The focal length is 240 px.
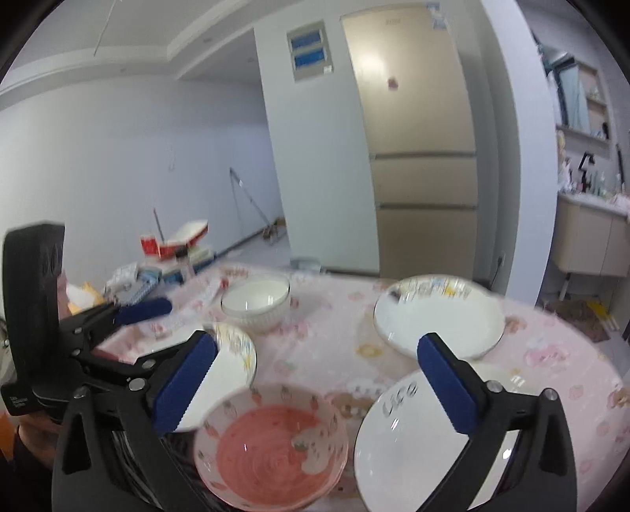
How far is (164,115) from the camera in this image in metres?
1.936

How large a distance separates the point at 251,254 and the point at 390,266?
6.497 feet

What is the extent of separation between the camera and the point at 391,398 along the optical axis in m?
0.212

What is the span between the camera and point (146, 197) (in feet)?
6.530

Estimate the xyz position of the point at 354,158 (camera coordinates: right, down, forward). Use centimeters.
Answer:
(28.6, -74.7, 159.8)

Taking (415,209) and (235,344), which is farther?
(415,209)

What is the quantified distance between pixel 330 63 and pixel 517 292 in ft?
6.341

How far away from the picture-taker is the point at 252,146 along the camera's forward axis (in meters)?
3.170

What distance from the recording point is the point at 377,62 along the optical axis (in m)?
0.814

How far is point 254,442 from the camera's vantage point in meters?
0.183

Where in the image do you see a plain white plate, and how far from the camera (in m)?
(414, 445), 0.169 m

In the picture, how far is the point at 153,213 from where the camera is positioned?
209.3 cm

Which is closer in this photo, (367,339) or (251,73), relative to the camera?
(367,339)

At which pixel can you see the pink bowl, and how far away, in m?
[272, 445], 0.185 m

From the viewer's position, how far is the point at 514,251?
0.956 m

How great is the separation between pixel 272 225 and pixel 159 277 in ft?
10.588

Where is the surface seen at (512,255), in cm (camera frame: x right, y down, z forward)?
(106.7, -4.3, 97.5)

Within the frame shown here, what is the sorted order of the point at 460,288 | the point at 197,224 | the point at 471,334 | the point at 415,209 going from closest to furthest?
the point at 471,334 < the point at 460,288 < the point at 197,224 < the point at 415,209

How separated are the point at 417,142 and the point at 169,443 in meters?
1.226
